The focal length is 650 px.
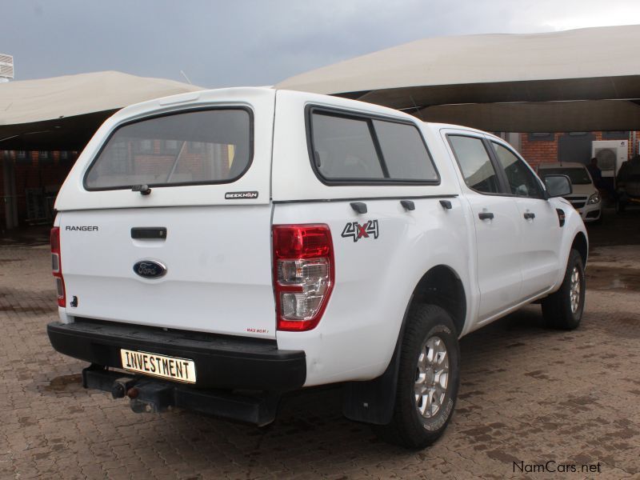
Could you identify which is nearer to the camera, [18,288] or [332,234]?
[332,234]

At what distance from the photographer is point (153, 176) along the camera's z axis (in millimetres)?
3398

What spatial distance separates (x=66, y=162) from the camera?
26.6m

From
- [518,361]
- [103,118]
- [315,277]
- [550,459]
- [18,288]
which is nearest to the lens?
[315,277]

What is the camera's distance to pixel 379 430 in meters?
3.42

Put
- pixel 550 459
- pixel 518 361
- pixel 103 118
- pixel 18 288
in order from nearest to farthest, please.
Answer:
pixel 550 459 → pixel 518 361 → pixel 18 288 → pixel 103 118

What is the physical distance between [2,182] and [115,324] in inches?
869

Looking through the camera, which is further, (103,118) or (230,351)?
(103,118)

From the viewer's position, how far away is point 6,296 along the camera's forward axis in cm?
927

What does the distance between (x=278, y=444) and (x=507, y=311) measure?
206 cm

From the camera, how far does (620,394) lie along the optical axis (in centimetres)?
445

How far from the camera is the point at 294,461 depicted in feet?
11.7

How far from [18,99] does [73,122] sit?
2566 mm

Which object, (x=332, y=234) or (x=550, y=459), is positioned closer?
(x=332, y=234)

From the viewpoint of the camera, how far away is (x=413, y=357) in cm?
334

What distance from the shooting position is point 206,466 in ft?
11.6

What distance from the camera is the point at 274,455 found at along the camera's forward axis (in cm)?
365

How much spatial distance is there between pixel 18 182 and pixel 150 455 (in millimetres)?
23067

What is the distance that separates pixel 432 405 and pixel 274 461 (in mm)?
921

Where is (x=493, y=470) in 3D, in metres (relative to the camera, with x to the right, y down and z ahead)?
(0.89, 1.19, 3.35)

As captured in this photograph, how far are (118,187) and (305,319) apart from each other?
4.43ft

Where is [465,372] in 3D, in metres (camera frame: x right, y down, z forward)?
(1.12, 1.02, 5.05)

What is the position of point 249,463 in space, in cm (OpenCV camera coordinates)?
(-39, 122, 355)
